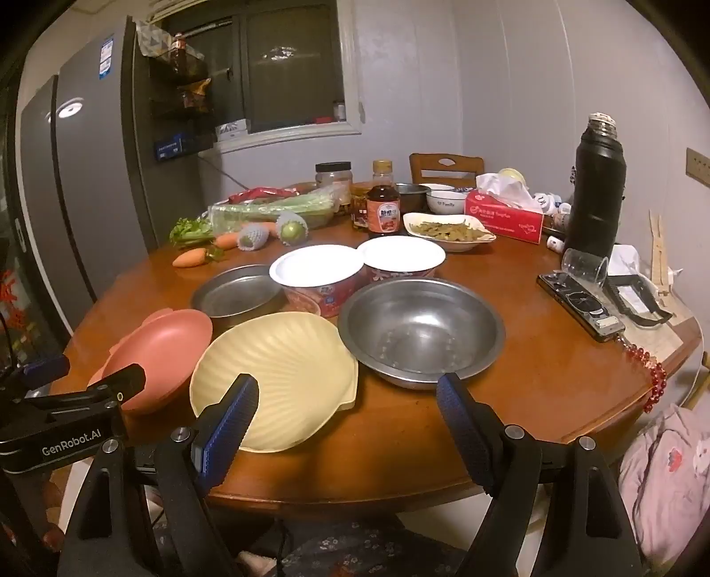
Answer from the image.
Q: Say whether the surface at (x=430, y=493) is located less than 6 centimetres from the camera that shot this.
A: Nope.
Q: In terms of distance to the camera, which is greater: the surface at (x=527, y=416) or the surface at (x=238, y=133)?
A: The surface at (x=238, y=133).
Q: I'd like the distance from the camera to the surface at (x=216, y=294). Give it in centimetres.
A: 35.1 centimetres.
